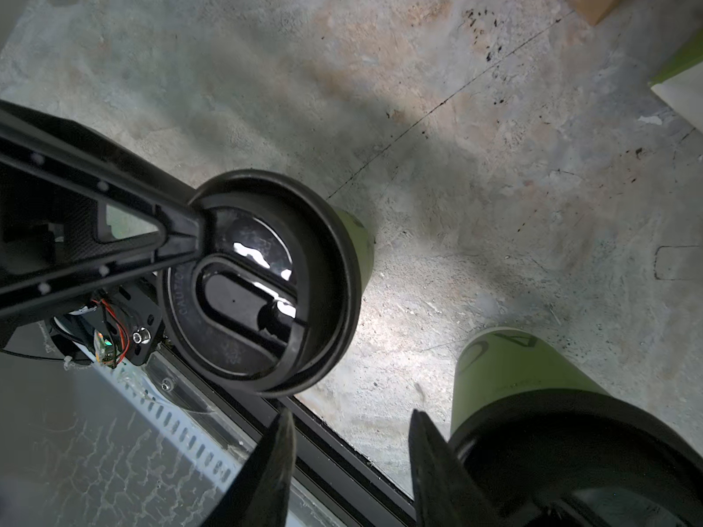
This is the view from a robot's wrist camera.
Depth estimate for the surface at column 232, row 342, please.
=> around 11.0 cm
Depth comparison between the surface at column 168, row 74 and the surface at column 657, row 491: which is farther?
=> the surface at column 168, row 74
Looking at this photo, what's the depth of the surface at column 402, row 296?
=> around 21.7 cm
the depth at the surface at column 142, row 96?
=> around 25.1 cm
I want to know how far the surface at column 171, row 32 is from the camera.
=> around 23.6 cm
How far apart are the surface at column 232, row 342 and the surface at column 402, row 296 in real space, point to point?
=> around 13.4 cm
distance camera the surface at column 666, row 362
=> around 18.0 cm
